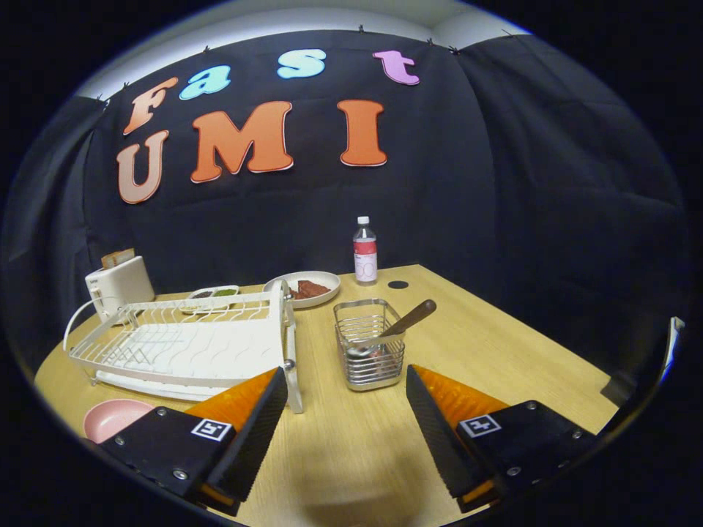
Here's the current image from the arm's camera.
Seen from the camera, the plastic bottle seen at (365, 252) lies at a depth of sixty-one centimetres.
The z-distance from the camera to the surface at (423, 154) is seventy-four centimetres.
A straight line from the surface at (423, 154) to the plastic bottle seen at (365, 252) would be forty-eight centimetres long.
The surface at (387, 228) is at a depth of seventy-nine centimetres.
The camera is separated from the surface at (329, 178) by seventy-one centimetres.
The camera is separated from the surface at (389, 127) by sixty-nine centimetres.
